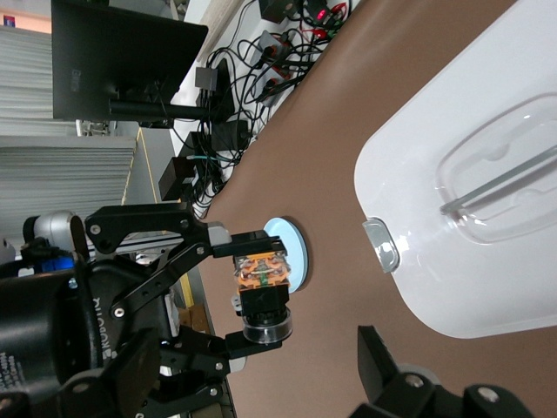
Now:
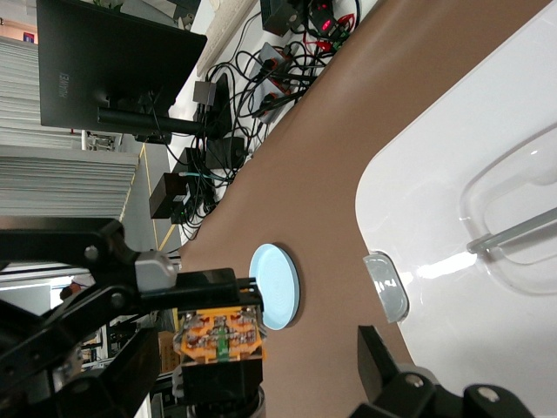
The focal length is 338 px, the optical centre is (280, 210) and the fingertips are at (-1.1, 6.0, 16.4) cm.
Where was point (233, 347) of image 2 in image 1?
[270, 277]
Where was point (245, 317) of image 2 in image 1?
[277, 258]
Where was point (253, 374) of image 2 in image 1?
[283, 295]
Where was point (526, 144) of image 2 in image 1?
[483, 128]
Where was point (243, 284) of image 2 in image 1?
[272, 239]
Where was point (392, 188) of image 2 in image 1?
[383, 166]
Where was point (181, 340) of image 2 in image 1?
[238, 274]
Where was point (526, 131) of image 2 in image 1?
[483, 119]
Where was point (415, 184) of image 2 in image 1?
[401, 161]
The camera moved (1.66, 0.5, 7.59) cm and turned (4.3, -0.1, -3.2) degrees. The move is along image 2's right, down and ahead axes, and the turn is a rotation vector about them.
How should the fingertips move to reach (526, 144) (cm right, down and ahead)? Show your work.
In image 1: (483, 128)
Lens distortion: small
Without the rotation = (483, 128) rotated by (-4.3, 0.1, 3.2) degrees = (484, 166)
Disparity in x = 484 − 526 = -42 px
Pixels from centre = 484 − 280 = 204 px
Depth = (focal length × move right − pixels from centre × move ahead) ÷ disparity = (338 × 1.66 − 204 × 7.59) ÷ (-42) = (561.08 − 1548.36) ÷ (-42) = -987.28 ÷ (-42) = 23.5 cm
Right of the camera ≈ 17.3 cm
Down from the camera ≈ -4.7 cm
Offset = (right, down, depth) − fingertips = (17.3, -4.7, 23.5) − (-1.1, 6.0, 16.4) = (18.4, -10.7, 7.1) cm
Between the fingers? no
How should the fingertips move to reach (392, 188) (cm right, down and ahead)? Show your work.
In image 1: (383, 166)
Lens distortion: small
Without the rotation = (383, 166) rotated by (-4.3, 0.1, 3.2) degrees = (385, 197)
Disparity in y = 197 − 188 = 9 px, too small to triangulate
Depth by eye ≈ 31.2 cm
Right of the camera = (x − centre x) × depth ÷ focal length = (392 − 280) × 31.2 ÷ 338 = 10.3 cm
Down from the camera = (y − centre y) × depth ÷ focal length = (188 − 210) × 31.2 ÷ 338 = -2.0 cm
Offset = (right, down, depth) − fingertips = (10.3, -2.0, 31.2) − (-1.1, 6.0, 16.4) = (11.4, -8.0, 14.8) cm
Between the fingers? no
